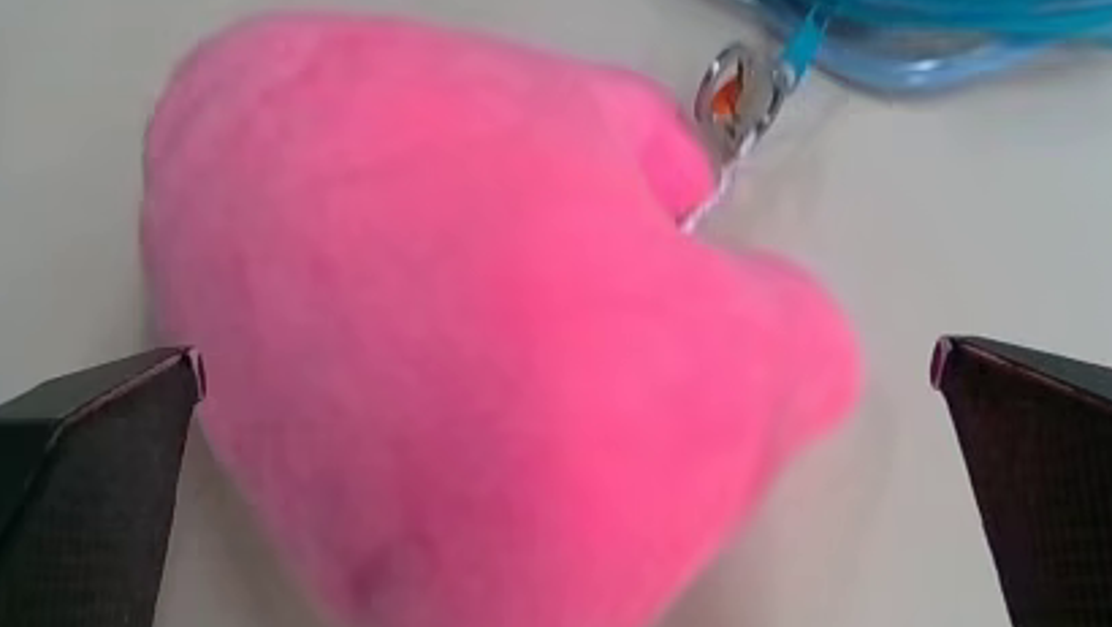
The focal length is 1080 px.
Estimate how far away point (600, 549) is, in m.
0.109
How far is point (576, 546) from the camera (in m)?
0.108
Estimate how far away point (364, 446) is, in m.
0.111
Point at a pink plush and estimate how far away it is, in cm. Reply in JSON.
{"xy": [489, 354], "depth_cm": 10.9}
